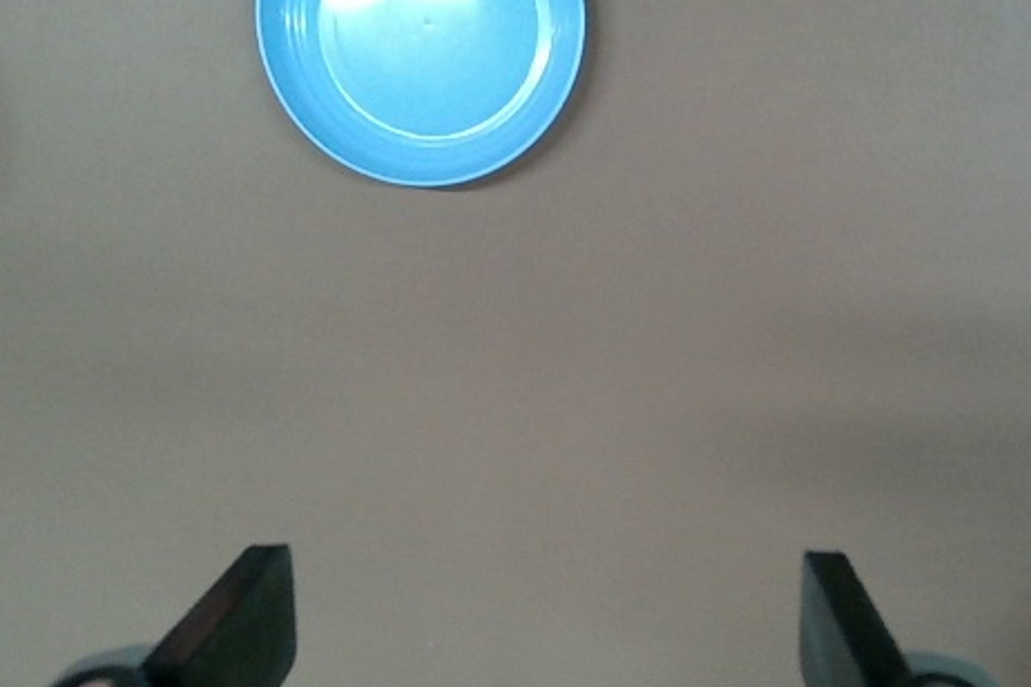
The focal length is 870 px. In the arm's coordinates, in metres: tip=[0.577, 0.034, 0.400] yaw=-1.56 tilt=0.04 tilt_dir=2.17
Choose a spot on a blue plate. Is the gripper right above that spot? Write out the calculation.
Blue plate: pixel (420, 10)
Where the gripper would land: (612, 263)
Gap right in the image ≈ -0.115 m
Gap up in the image ≈ 0.160 m
Image right, in the arm's axes = (cos(yaw), sin(yaw)) = (cos(-1.56), sin(-1.56)) = (0.011, -1.000)
Image up, in the arm's axes = (-sin(yaw), cos(yaw)) = (1.000, 0.011)
Move = gap right * image right + gap up * image up = -0.115 * (0.011, -1.000) + 0.160 * (1.000, 0.011) = (0.159, 0.117) m
Goal = tip + move = (0.577, 0.034) + (0.159, 0.117) = (0.736, 0.151) m
Length of the move = sqrt(0.159^2 + 0.117^2) = 0.197 m
Lined up (within 0.02 m)? 0.197 >= 0.02, so no
